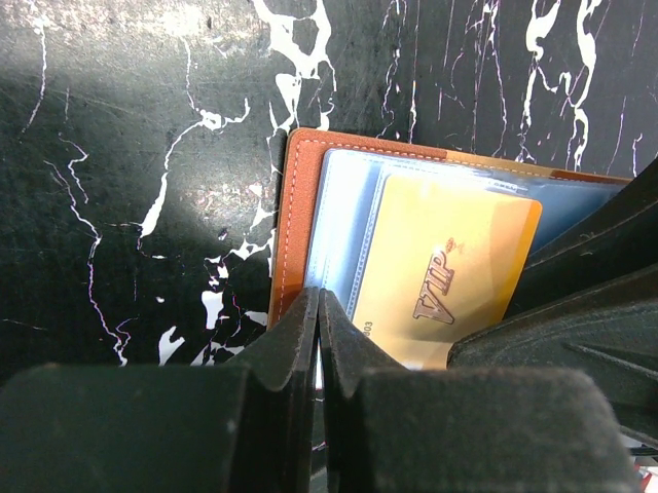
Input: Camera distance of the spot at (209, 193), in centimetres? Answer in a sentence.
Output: The spot at (209, 193) has a depth from the camera of 12.4 centimeters.
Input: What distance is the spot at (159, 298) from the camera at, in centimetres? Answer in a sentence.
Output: The camera sees the spot at (159, 298) at a depth of 12.6 centimeters.
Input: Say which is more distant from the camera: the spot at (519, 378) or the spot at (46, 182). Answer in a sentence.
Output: Between the spot at (519, 378) and the spot at (46, 182), the object deeper in the scene is the spot at (46, 182).
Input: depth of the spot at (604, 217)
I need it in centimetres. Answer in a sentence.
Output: The camera is separated from the spot at (604, 217) by 13.8 centimeters.
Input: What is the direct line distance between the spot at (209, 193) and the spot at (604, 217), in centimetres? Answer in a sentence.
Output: The direct distance between the spot at (209, 193) and the spot at (604, 217) works out to 13.3 centimeters.
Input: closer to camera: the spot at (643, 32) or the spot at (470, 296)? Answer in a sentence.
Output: Looking at the spot at (643, 32) and the spot at (470, 296), the camera sits closer to the spot at (470, 296).
